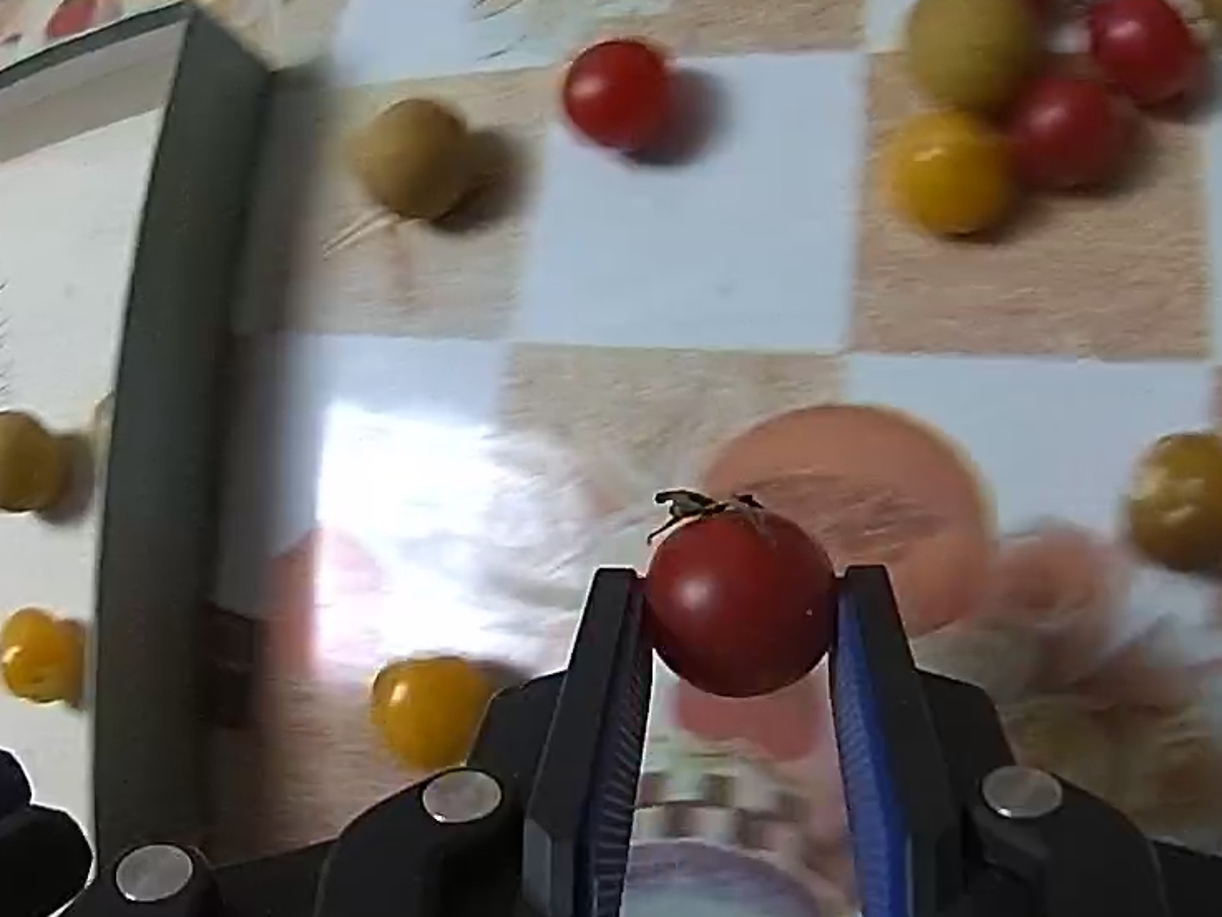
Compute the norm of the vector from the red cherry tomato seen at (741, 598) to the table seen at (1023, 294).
90 millimetres.
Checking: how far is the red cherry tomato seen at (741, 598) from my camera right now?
111 millimetres.
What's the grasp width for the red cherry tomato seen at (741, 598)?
22 millimetres.
